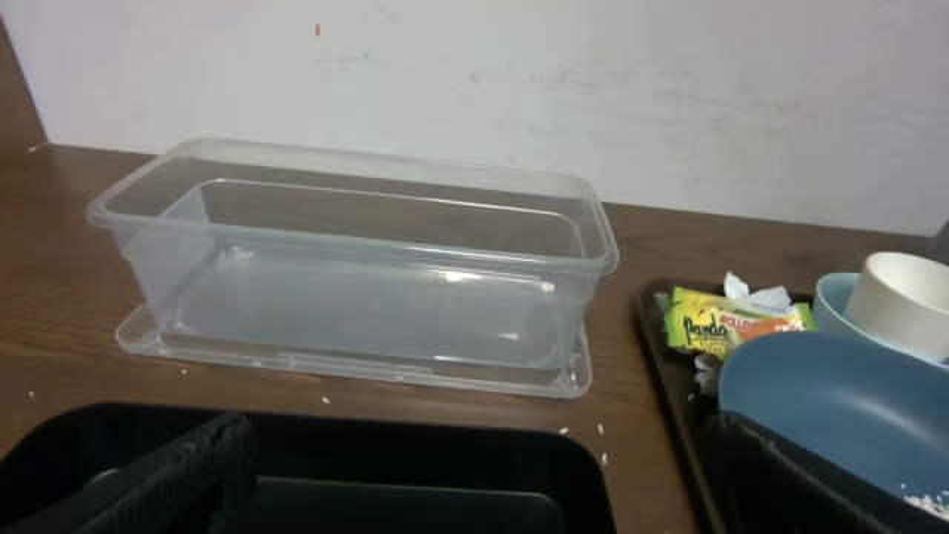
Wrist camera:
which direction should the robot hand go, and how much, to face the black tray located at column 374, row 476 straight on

54 mm left / 141 mm down

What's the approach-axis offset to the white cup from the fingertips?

208 mm

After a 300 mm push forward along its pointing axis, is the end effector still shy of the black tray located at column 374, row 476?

nope

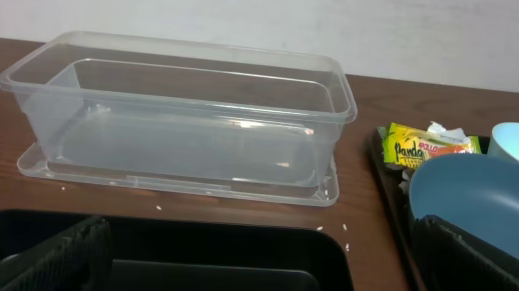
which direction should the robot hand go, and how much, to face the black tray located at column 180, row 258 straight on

63 mm left / 139 mm down

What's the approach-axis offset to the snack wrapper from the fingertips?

232 mm

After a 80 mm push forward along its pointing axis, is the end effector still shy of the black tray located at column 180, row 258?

yep

